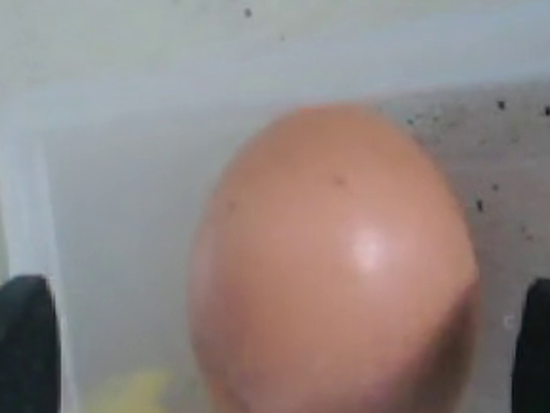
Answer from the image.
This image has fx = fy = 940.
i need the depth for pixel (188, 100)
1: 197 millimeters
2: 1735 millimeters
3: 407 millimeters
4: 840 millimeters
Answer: 1
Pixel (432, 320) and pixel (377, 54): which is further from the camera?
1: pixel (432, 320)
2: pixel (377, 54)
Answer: 2
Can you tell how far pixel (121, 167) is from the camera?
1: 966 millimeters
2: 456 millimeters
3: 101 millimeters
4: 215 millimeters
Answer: 4
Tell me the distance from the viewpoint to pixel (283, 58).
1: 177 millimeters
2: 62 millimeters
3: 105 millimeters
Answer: 1
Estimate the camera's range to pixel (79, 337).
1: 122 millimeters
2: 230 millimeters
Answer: 2
